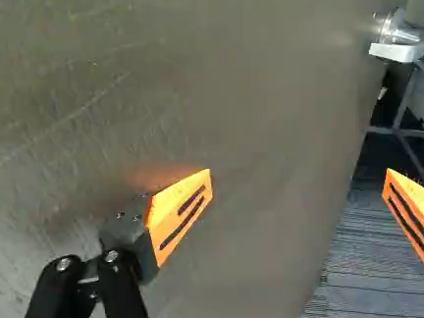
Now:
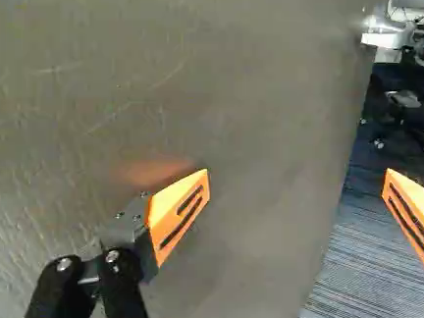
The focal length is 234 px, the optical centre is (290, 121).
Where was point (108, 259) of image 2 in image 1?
on the gripper
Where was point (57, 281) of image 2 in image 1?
on the gripper
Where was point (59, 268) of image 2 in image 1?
on the gripper
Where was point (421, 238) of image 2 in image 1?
on the gripper
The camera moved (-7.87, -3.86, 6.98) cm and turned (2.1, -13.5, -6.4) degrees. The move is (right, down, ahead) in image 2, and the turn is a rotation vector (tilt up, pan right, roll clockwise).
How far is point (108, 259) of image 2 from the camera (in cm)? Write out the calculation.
Same point in image 1: it moves with the camera, so can't triangulate
Estimated depth ≈ 10.0 cm
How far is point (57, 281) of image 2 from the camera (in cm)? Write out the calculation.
Same point in image 1: it moves with the camera, so can't triangulate
Estimated depth ≈ 9.2 cm
